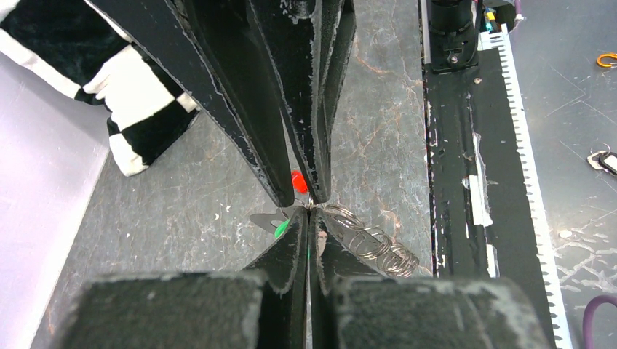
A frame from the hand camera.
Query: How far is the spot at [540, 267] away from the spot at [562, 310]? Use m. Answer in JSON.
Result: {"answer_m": 0.046}
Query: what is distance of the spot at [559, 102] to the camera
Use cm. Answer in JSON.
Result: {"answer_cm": 42.7}
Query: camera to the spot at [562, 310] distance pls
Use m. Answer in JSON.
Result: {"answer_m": 0.336}
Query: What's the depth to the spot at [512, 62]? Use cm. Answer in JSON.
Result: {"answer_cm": 47.6}
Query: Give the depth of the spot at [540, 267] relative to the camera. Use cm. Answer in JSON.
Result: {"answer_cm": 35.7}
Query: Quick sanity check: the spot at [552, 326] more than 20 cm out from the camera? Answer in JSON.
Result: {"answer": true}
